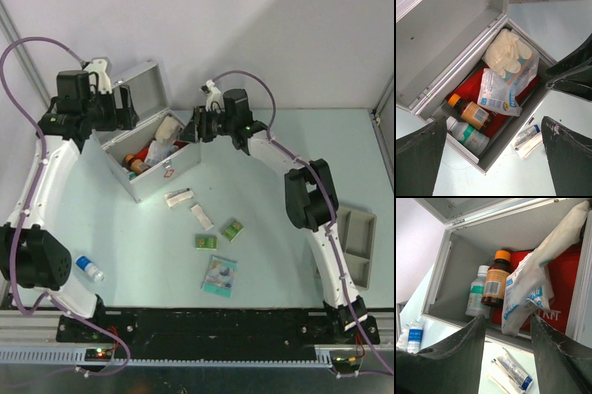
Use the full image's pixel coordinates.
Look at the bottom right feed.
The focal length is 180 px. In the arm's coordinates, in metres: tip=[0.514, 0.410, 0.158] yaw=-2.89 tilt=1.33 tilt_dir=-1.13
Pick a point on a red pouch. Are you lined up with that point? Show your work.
Red pouch: at (562, 286)
Going straight down, the gripper lands at: (565, 337)
Error right in the image ≈ 0.023 m
Error up in the image ≈ 0.051 m
Image right, in the arm's axes = (cos(yaw), sin(yaw)) = (cos(-2.89), sin(-2.89)) = (-0.969, -0.249)
Image up, in the arm's axes = (-sin(yaw), cos(yaw)) = (0.249, -0.969)
Move = error right * image right + error up * image up = 0.023 * (-0.969, -0.249) + 0.051 * (0.249, -0.969) = (-0.010, -0.055) m
Target = tip + move = (0.514, 0.410) + (-0.010, -0.055) = (0.504, 0.355) m
Length of the move = sqrt((-0.010)^2 + (-0.055)^2) = 0.056 m
Lined up (within 0.02 m)? 0.056 >= 0.02, so no
